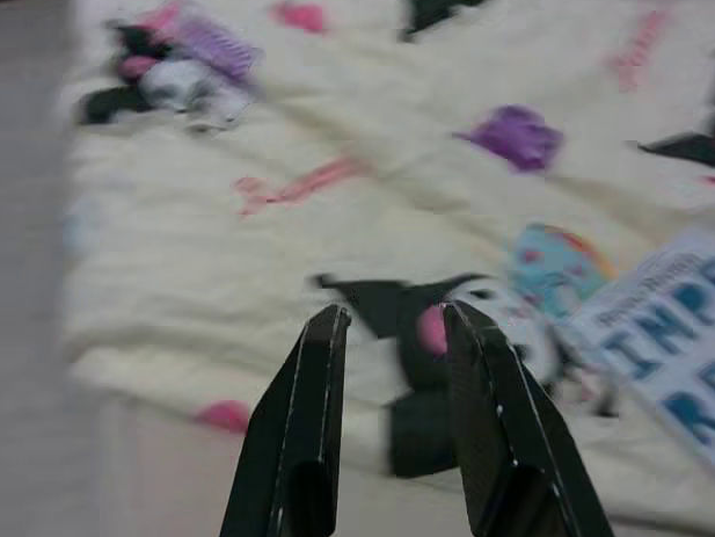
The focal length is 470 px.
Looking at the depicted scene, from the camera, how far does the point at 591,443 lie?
1.130 ft

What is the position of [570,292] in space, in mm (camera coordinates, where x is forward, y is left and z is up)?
(409, -184, -21)

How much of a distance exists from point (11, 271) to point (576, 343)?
0.995 meters

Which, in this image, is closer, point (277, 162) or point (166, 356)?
point (166, 356)

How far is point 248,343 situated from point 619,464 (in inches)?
11.41

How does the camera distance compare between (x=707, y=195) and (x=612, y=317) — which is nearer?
(x=612, y=317)

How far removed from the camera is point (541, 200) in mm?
458

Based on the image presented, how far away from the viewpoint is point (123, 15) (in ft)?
1.911

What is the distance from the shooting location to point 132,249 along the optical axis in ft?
1.410

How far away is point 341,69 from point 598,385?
1.316ft

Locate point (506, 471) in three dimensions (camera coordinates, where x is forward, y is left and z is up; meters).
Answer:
(0.068, -0.022, -0.029)

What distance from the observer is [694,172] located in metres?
0.469

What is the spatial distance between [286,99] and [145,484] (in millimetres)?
380

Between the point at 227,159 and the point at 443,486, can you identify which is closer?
the point at 443,486

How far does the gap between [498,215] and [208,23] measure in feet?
1.303

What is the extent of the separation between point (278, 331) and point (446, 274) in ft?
0.492

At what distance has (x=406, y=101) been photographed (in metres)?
0.513

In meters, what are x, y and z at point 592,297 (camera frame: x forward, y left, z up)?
(0.407, -0.202, -0.025)

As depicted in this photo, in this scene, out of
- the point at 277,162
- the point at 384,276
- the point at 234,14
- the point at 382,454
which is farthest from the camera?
the point at 234,14

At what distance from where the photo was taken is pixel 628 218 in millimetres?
449

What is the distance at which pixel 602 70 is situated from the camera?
54.8cm

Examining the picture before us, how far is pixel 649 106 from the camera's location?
1.749 ft

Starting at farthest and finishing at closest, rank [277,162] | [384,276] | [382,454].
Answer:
[277,162]
[384,276]
[382,454]
